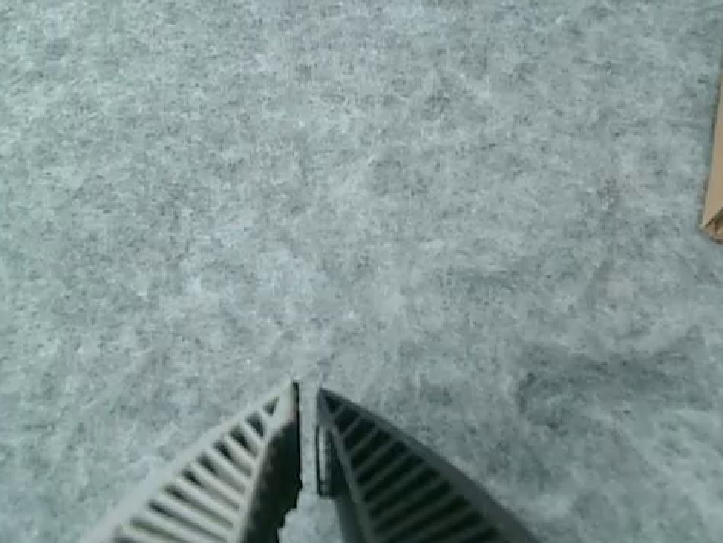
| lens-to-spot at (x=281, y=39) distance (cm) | 25 |
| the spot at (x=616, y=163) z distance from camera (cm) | 22 |
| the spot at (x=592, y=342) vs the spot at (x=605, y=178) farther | spot at (x=605, y=178) |
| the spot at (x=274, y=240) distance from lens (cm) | 20 |
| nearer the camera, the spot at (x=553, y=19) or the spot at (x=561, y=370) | spot at (x=561, y=370) |
